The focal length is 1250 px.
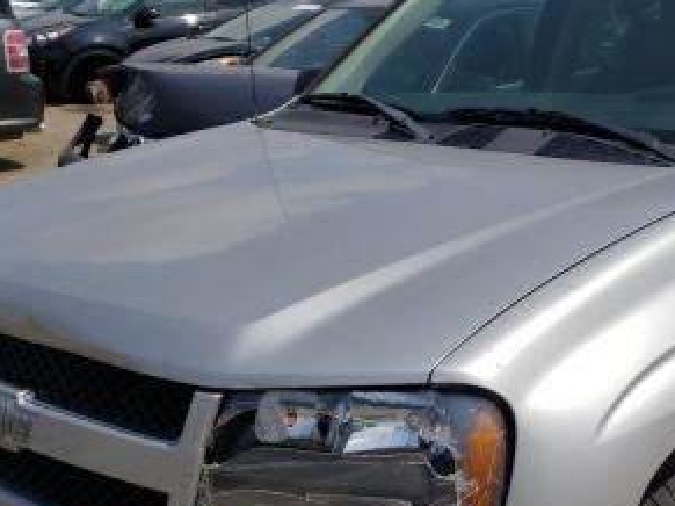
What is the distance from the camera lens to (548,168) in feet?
9.21

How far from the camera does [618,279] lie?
2159 mm

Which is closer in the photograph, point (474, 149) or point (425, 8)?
point (474, 149)

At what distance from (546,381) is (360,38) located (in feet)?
7.44

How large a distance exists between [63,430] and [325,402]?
50 cm

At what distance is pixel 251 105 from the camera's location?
669 centimetres

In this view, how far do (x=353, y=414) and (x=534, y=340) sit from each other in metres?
0.31

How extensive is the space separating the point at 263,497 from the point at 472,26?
2064 millimetres

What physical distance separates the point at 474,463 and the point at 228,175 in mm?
1304

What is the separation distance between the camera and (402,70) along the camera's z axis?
367 cm

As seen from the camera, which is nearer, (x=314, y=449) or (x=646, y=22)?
(x=314, y=449)

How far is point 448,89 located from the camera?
3.44 m

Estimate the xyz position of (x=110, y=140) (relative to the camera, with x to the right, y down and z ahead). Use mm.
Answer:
(-1296, -639, 7502)

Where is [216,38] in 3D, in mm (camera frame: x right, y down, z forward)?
(-885, -1599, 9707)

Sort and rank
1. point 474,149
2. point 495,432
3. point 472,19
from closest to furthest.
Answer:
point 495,432 < point 474,149 < point 472,19

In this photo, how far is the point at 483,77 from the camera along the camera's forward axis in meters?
3.43

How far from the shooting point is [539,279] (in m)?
2.14

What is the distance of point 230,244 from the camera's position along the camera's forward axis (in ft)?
8.03

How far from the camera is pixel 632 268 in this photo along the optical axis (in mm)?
2196

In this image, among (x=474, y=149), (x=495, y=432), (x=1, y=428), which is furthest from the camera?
(x=474, y=149)

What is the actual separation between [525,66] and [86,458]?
1777 millimetres

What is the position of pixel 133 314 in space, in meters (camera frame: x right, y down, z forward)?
(-0.34, 0.11, 2.18)

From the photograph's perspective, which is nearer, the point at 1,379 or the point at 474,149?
the point at 1,379
